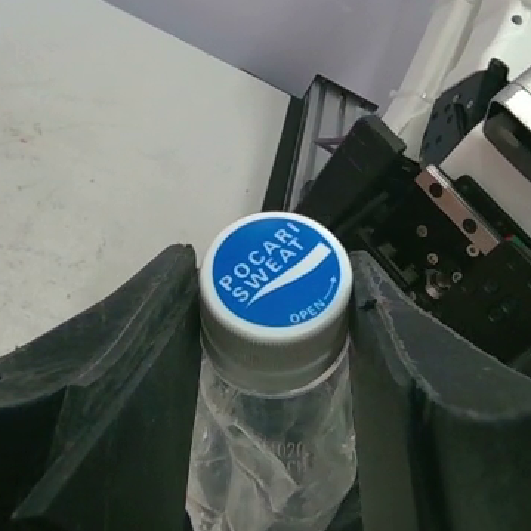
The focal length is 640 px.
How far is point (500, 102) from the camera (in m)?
0.224
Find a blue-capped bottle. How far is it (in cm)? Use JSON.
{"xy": [277, 357], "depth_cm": 11.8}
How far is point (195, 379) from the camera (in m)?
0.131
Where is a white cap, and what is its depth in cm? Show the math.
Position in the image: (272, 275)
Opposite edges: (275, 212), (275, 394)
Apparent size = 394 - 212 = 182 px
Actual size ≈ 3.6 cm
Depth = focal length × actual size / apparent size = 640 × 3.6 / 182 = 12.7 cm
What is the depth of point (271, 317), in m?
0.116
